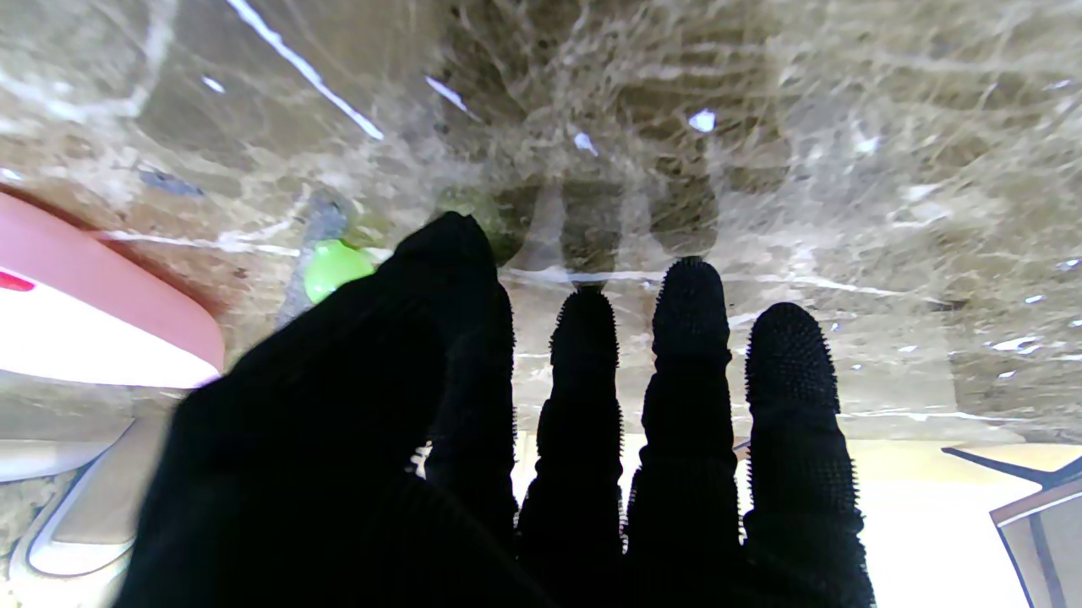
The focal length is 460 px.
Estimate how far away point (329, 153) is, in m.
0.104
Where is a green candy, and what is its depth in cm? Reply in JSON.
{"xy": [340, 264], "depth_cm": 13.2}
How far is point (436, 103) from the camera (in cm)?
9.1
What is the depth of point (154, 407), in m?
0.385
